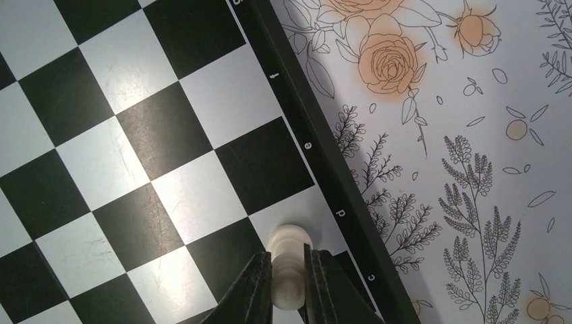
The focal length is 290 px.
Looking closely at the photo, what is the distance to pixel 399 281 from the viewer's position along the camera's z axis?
12.7cm

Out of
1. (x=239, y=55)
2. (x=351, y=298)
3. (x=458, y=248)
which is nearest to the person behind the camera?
(x=351, y=298)

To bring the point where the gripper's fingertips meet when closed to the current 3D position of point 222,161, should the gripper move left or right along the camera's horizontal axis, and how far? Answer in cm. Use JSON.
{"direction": "left", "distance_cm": 2.9}

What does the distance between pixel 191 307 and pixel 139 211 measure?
50 millimetres

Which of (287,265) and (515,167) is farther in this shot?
(515,167)

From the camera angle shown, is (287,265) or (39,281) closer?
(287,265)

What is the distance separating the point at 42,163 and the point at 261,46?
0.109 metres

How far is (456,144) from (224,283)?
0.404 feet

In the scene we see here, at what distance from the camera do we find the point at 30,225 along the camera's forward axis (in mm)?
131

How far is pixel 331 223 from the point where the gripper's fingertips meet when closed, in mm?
34

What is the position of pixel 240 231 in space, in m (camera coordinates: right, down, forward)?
(-0.020, 0.029, 0.126)

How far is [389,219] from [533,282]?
77 millimetres

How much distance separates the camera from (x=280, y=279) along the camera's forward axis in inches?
3.52

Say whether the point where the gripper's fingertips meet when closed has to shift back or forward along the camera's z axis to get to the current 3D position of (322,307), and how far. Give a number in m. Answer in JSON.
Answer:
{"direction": "back", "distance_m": 0.031}

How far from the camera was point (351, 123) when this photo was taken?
13.3 cm

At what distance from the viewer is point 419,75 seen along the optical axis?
12.9 centimetres

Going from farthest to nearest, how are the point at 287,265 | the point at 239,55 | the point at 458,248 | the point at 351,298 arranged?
the point at 458,248, the point at 239,55, the point at 287,265, the point at 351,298

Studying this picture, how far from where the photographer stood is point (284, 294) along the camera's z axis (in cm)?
8.8

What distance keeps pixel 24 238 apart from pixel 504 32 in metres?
0.234

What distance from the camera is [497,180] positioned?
0.133 m

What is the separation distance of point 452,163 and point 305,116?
73 millimetres

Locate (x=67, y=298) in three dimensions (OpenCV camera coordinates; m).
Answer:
(-0.103, 0.063, 0.135)

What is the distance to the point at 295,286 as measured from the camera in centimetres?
8.8

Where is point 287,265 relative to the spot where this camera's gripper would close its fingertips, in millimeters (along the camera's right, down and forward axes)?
(-2, -1, -1)

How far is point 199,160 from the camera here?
0.123 metres

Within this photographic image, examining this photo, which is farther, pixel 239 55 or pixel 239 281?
pixel 239 55

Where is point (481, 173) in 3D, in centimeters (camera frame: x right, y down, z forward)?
(9.0, 0.4, 13.3)
